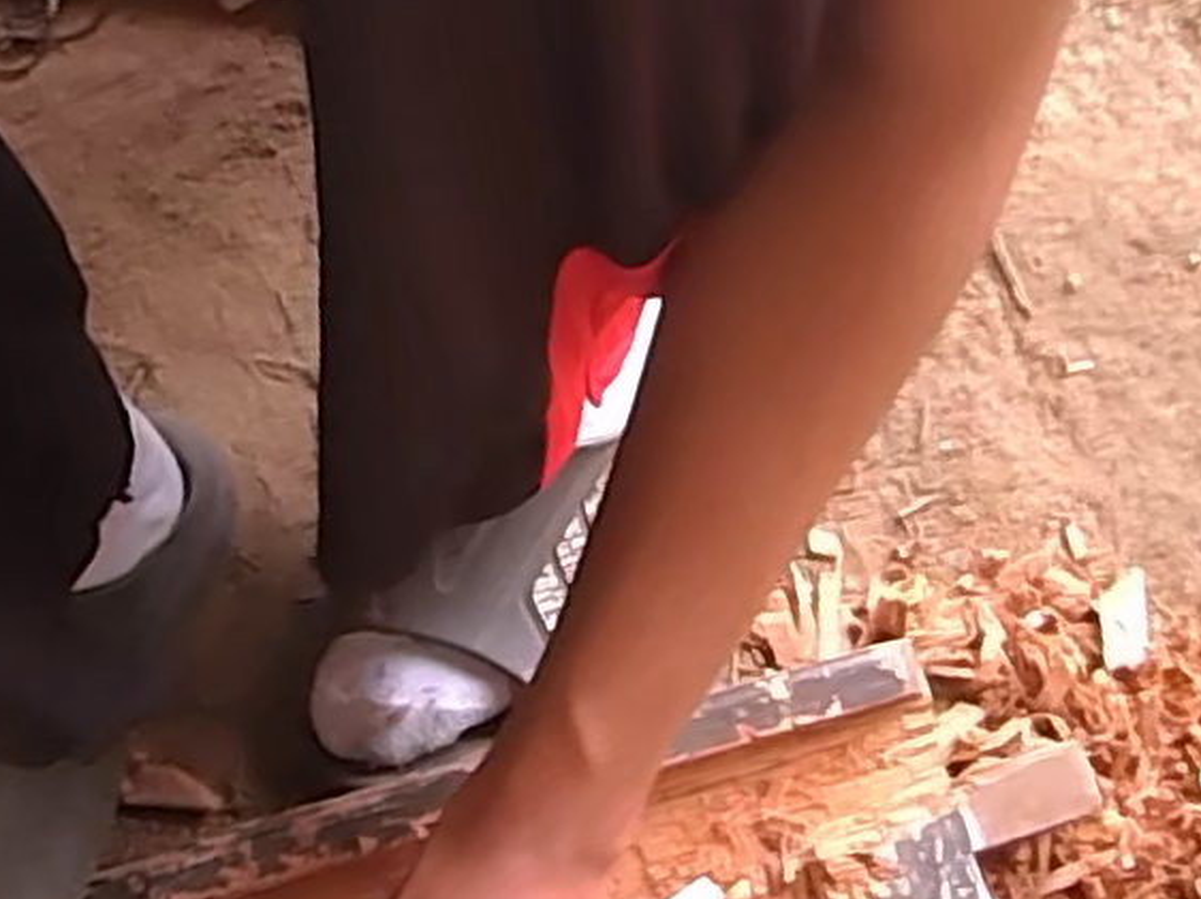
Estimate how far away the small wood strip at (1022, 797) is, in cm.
45.2
